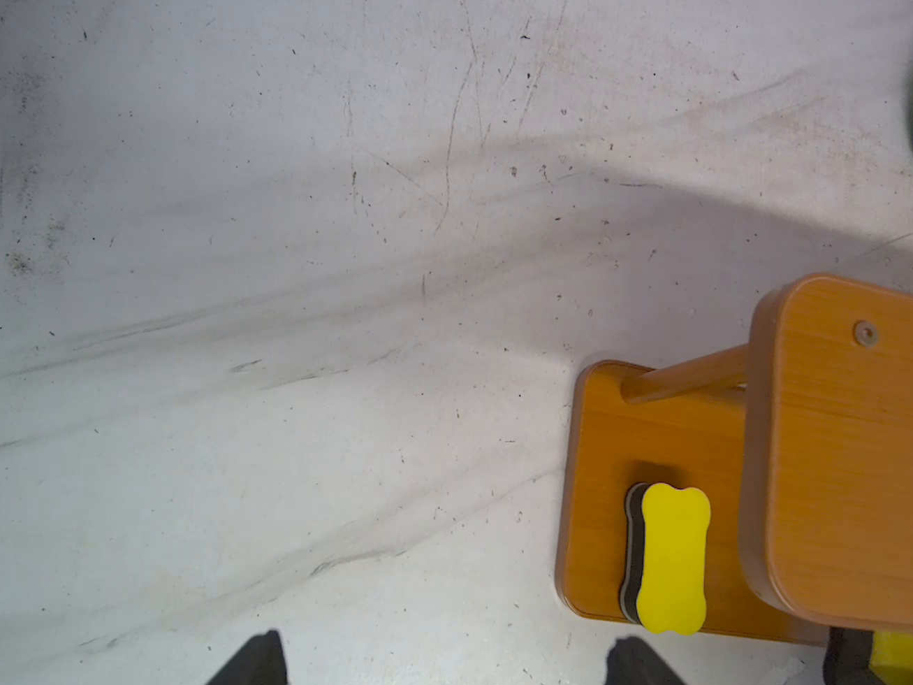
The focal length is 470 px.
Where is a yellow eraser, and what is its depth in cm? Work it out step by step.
Location: (666, 512)
Opposite edges: (627, 556), (704, 560)
Size in the image = sqrt((704 - 627)**2 + (560 - 556)**2) = 77 px
Physical size ~ 4.1 cm
Distance = focal length * physical size / size in the image = 470 * 4.1 / 77 = 25.0 cm
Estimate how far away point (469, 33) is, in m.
0.297
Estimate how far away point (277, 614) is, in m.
0.241
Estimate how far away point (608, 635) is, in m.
0.268
